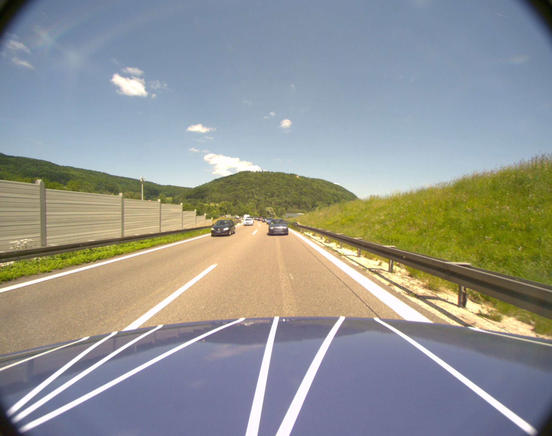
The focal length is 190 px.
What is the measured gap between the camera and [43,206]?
25.8ft

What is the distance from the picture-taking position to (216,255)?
888 cm

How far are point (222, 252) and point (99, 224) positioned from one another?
22.8 ft

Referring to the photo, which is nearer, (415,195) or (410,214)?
(410,214)

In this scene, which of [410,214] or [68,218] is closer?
[68,218]

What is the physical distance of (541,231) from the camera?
5253 mm

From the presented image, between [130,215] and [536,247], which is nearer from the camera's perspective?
[536,247]

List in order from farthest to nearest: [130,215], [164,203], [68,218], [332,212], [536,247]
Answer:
1. [332,212]
2. [164,203]
3. [130,215]
4. [68,218]
5. [536,247]

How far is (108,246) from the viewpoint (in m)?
8.50

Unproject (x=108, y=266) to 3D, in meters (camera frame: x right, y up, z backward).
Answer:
(-6.27, -1.71, -7.21)

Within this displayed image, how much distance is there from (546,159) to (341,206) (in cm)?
1878

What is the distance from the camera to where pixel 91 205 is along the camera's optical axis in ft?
32.3

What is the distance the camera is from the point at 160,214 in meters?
15.9

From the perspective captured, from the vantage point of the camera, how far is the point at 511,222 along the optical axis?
238 inches

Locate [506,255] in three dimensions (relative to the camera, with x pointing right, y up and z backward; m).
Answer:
(6.04, -0.93, -5.10)

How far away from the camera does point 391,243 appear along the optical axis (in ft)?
30.7

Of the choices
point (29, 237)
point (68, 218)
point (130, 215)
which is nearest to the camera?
point (29, 237)

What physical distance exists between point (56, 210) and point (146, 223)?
583cm

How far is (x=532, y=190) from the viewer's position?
694 centimetres

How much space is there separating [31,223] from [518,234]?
54.2 feet

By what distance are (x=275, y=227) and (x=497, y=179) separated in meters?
12.6

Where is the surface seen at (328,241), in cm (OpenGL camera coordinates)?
(296, -124, -1111)

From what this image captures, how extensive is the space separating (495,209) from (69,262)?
15572 millimetres
